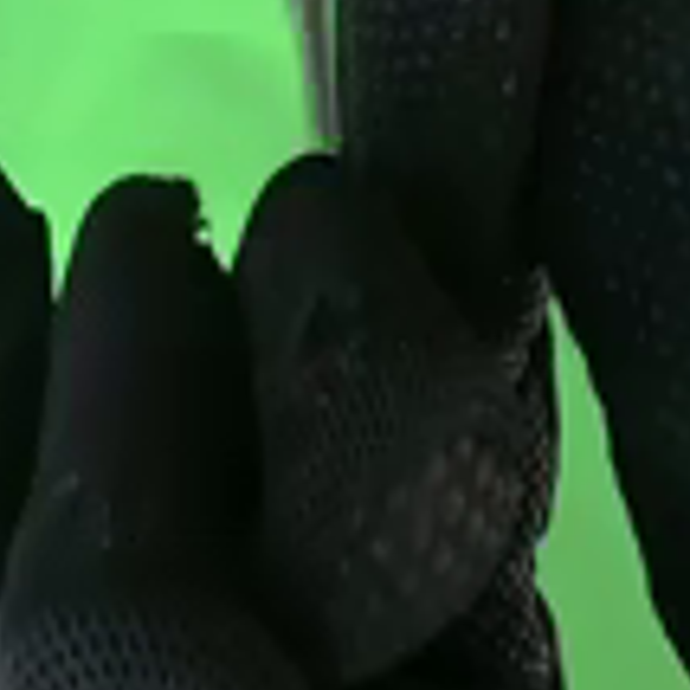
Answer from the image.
Please estimate how far the surface at 74,48 lies from the surface at 286,54.
approximately 36.2 cm

What depth does the camera see the surface at 99,74 at?
approximately 114.3 cm

Kindly provide the distance between the surface at 241,48 and the surface at 99,74.
approximately 24.2 cm

What depth does the camera see the surface at 74,48 at?
approximately 112.5 cm

Quick one: depth of the surface at 241,48?
approximately 122.4 cm

